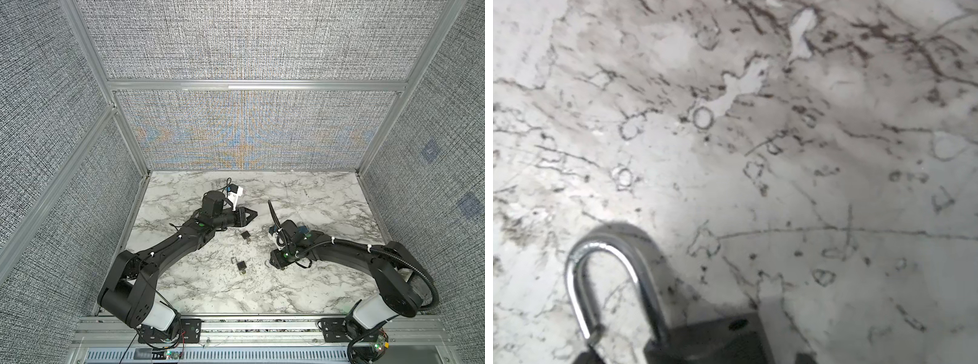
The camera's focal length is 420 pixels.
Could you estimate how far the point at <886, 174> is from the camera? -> 102mm
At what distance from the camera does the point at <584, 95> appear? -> 107mm
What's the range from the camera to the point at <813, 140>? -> 102mm
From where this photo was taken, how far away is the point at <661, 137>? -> 107mm
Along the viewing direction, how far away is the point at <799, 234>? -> 108mm
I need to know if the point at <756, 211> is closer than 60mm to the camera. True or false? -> false
